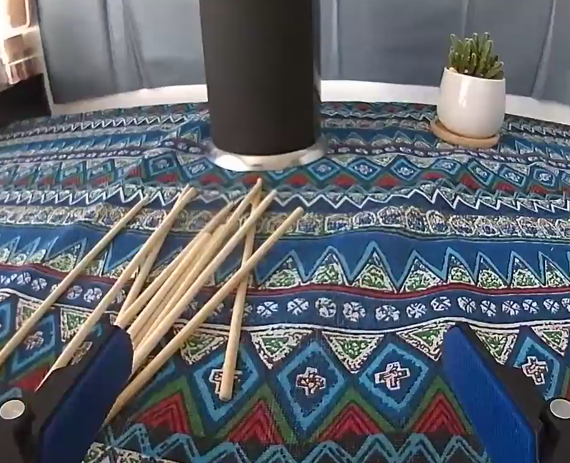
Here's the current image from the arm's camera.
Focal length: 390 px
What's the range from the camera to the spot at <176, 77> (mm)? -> 612
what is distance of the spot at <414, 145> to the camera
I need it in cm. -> 36.6
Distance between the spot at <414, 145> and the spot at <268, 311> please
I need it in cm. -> 25.7
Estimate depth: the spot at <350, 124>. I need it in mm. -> 421
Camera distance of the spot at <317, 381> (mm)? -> 155
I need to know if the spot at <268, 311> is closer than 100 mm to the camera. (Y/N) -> N
